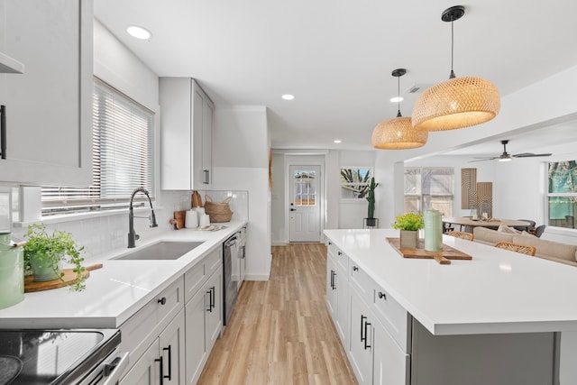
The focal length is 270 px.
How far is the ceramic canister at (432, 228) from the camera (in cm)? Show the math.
Edge pixels: (433, 208), (434, 252)
Actual span ≈ 28.9 cm
Span in pixels = √((434 − 433)² + (252 − 208)²) = 44 px
Distance = focal length × actual span / span in pixels = 270 × 28.9 / 44 = 177.3 cm
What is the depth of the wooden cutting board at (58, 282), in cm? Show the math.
Edge pixels: (24, 282), (102, 267)
Actual span ≈ 32.9 cm
Span in pixels = √((102 − 24)² + (282 − 267)²) = 79 px
Distance = focal length × actual span / span in pixels = 270 × 32.9 / 79 = 112.4 cm
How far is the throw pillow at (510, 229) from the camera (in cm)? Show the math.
Edge pixels: (497, 228), (521, 231)
Actual span ≈ 37.4 cm
Span in pixels = √((521 − 497)² + (231 − 228)²) = 24 px
Distance = focal length × actual span / span in pixels = 270 × 37.4 / 24 = 420.8 cm
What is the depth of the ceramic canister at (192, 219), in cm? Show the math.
Edge pixels: (192, 209), (192, 228)
Actual span ≈ 22.0 cm
Span in pixels = 228 − 209 = 19 px
Distance = focal length × actual span / span in pixels = 270 × 22.0 / 19 = 312.6 cm
